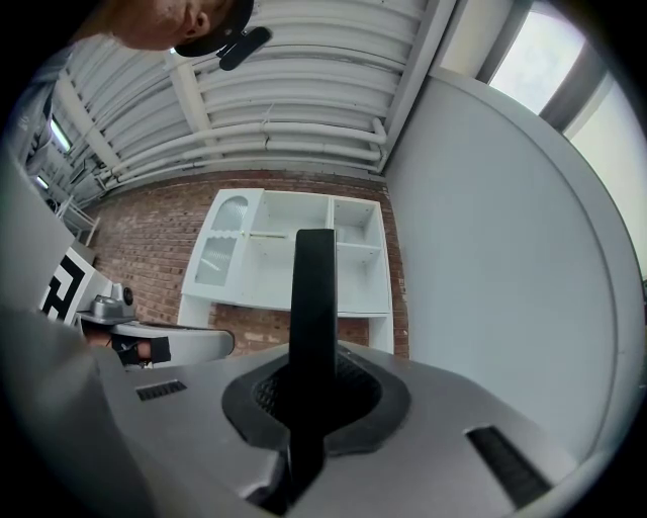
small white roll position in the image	Small white roll not visible.
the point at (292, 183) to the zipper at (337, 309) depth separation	Not in frame.
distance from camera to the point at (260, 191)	803 millimetres.
